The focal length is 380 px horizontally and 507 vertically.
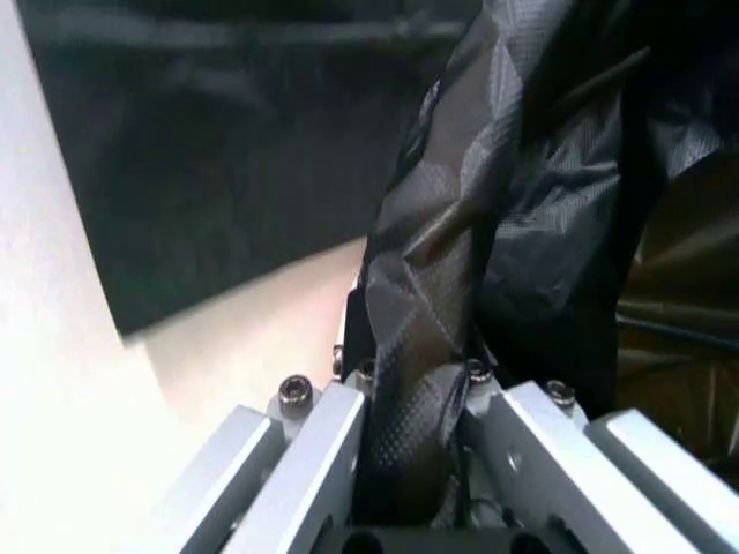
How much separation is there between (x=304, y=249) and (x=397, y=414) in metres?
0.18

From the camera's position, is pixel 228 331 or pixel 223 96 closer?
pixel 223 96

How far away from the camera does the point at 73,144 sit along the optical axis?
181 mm

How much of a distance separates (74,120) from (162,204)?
0.156 ft

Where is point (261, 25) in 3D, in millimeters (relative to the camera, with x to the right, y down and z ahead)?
(-61, -110, 216)

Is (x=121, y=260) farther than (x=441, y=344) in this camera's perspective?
Yes

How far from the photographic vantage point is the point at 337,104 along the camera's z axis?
0.25 metres

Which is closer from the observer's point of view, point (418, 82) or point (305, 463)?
point (305, 463)

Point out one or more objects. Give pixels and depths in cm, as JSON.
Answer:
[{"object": "garbage bag", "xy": [462, 289], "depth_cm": 9.4}]

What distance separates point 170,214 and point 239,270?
47 millimetres

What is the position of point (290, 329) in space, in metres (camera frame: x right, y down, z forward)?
(-0.065, 0.033, 0.319)

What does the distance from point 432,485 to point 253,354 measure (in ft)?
0.82

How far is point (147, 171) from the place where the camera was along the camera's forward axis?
0.660 feet

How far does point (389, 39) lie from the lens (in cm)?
25.5

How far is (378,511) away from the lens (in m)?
0.09

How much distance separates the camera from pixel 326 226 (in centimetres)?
26.6

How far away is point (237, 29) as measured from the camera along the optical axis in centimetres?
21.0

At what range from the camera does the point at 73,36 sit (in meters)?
0.17
